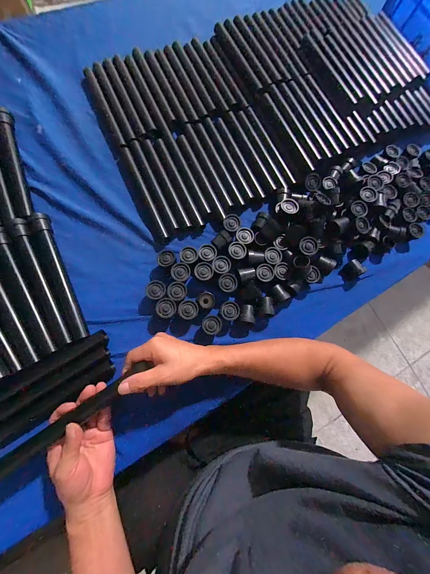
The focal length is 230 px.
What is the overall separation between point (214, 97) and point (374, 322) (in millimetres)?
1216

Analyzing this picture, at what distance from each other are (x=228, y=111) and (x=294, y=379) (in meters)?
0.58

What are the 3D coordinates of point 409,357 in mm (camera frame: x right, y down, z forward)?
(1005, 365, 1171)

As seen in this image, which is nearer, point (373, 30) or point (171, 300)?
point (171, 300)

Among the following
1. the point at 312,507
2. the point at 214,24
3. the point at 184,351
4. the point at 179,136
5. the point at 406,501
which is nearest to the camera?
the point at 406,501

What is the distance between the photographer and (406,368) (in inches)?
45.57

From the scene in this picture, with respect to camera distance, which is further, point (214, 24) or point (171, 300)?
point (214, 24)

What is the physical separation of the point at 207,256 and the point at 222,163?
0.22 m

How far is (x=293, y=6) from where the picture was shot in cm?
55.9

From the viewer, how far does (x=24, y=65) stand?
50.6cm

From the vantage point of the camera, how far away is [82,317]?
15.75 inches

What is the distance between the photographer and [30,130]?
0.47 m

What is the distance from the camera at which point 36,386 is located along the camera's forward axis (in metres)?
0.36

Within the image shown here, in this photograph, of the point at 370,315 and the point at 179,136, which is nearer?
the point at 179,136

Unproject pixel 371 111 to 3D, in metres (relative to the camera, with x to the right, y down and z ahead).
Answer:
(0.358, -0.403, 0.521)

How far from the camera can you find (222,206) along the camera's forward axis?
0.47 m

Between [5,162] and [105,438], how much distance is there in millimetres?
542

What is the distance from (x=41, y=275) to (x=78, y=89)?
443 millimetres

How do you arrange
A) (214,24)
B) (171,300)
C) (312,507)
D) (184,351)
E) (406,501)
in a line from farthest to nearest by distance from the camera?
1. (214,24)
2. (171,300)
3. (184,351)
4. (312,507)
5. (406,501)

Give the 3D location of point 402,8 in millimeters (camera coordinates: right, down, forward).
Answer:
(464, -690, 563)

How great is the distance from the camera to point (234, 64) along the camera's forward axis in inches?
21.46

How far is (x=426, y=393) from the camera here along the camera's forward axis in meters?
1.16

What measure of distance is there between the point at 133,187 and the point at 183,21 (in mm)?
474
